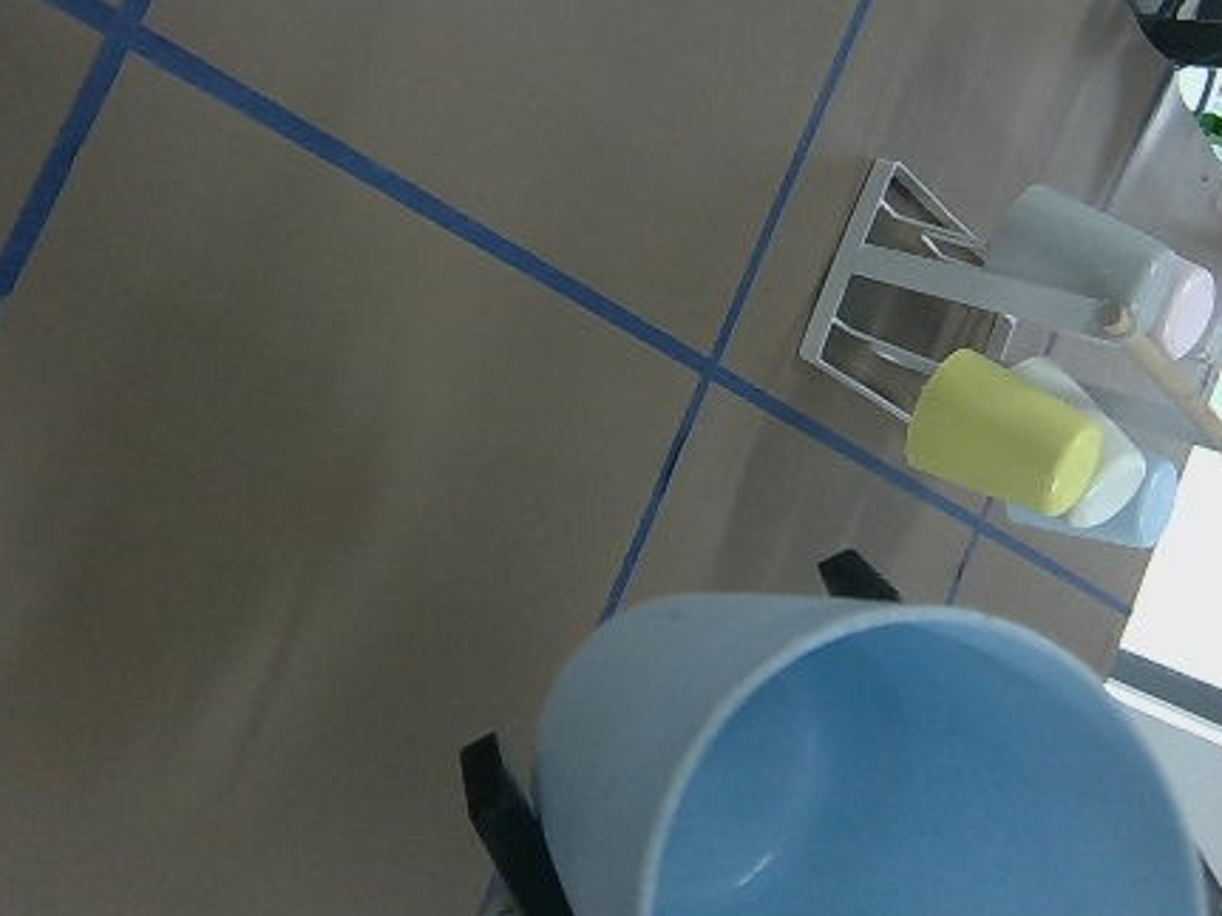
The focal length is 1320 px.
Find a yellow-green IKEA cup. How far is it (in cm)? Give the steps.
Position in the image: (988, 432)
Edges: (984, 495), (1027, 383)
Size in the image = sqrt((1027 - 984)^2 + (495 - 383)^2) = 120 px
Actual size ≈ 6.5 cm
Depth = focal length * actual size / size in the image = 1320 * 6.5 / 120 = 71.5 cm
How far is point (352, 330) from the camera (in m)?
0.55
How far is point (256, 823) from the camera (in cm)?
57.5
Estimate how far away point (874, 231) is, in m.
0.81
